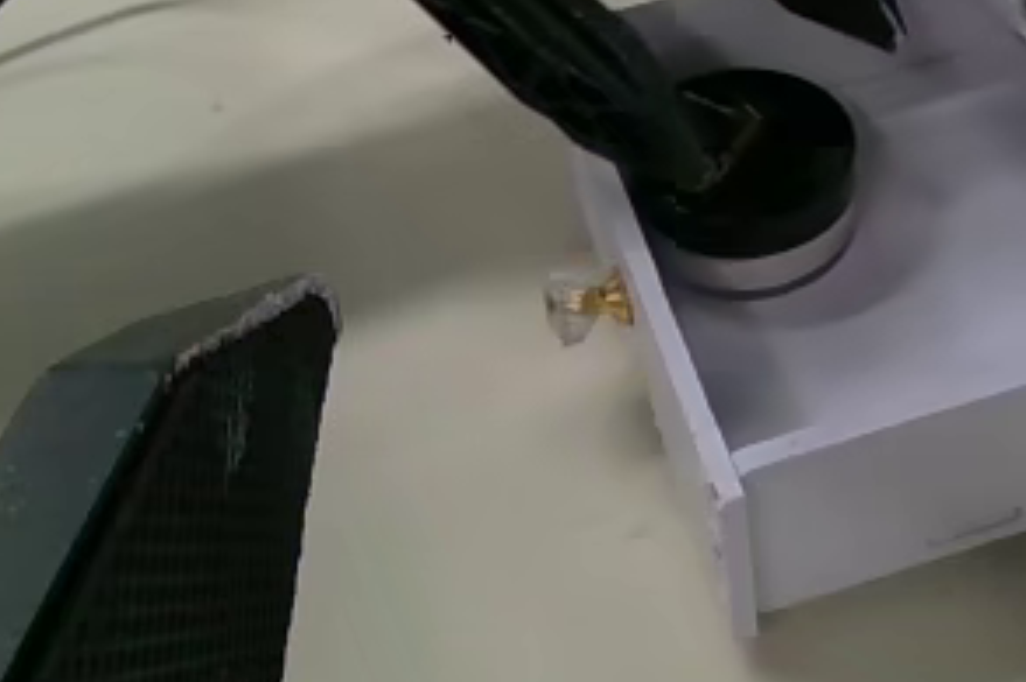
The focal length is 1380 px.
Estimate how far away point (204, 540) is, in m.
0.076
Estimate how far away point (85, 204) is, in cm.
39.1
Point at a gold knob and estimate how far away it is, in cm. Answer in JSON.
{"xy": [579, 306], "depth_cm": 31.4}
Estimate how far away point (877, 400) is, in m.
0.307
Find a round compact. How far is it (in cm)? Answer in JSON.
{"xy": [765, 229], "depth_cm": 31.1}
